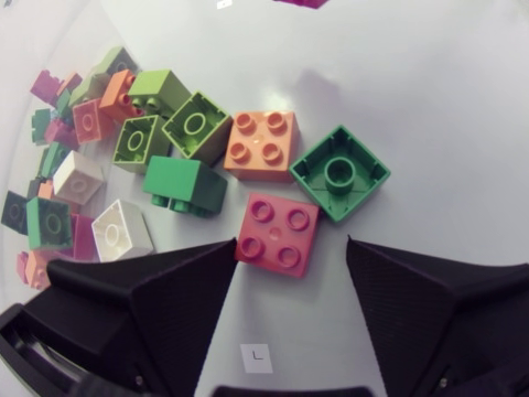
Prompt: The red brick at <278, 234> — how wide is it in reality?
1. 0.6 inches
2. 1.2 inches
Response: 2

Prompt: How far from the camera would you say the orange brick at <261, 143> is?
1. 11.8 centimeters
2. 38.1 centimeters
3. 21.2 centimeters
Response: 1

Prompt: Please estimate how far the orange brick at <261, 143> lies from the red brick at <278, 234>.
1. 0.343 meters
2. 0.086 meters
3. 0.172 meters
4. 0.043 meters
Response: 4

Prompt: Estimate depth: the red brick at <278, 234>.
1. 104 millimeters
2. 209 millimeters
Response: 1

